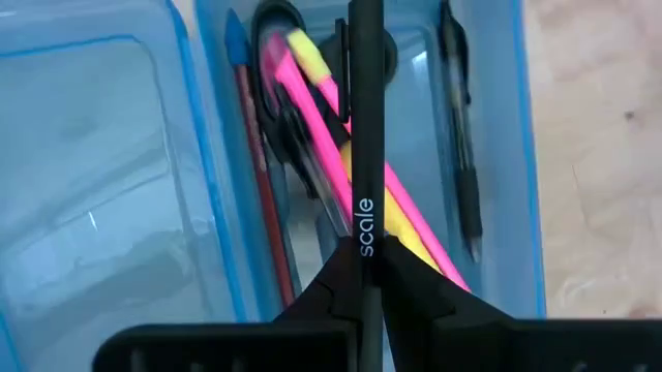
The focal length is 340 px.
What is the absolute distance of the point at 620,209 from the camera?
21.0cm

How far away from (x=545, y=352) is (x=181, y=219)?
16.0cm

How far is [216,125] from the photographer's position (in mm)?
158

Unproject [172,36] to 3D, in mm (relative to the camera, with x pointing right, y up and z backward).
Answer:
(-75, 71, -155)

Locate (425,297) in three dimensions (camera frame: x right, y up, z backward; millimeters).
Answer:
(18, -22, -67)

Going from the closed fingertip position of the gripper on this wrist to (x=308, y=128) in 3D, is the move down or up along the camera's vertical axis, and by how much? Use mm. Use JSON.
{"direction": "up", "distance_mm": 44}

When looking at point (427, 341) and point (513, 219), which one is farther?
point (513, 219)

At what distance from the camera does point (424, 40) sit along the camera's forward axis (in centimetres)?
17.4

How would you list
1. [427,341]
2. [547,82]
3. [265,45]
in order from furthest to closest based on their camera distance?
[547,82] → [265,45] → [427,341]

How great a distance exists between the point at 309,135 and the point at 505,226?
0.12 m

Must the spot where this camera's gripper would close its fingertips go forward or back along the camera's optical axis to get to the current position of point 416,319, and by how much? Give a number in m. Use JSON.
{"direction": "back", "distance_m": 0.045}

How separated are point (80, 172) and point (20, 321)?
77 millimetres

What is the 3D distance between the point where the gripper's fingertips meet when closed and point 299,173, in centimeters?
5.5

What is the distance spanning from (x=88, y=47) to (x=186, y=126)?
0.176 feet

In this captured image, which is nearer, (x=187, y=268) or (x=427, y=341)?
(x=427, y=341)

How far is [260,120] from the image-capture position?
14.9 centimetres

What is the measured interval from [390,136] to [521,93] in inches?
2.59

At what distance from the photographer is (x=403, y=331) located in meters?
0.07

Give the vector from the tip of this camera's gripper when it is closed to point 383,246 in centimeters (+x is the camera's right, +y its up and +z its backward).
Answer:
(0.4, 0.3, 1.3)

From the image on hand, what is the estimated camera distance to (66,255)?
0.16 metres

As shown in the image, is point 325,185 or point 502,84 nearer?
point 325,185

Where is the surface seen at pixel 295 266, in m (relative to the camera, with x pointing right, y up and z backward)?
(-0.020, -0.040, -0.174)

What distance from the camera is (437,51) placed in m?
0.18

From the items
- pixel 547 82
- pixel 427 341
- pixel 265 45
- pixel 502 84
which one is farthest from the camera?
pixel 547 82

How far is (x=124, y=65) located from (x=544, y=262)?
253 mm

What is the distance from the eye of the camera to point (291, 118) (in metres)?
0.14

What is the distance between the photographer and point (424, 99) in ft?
0.59
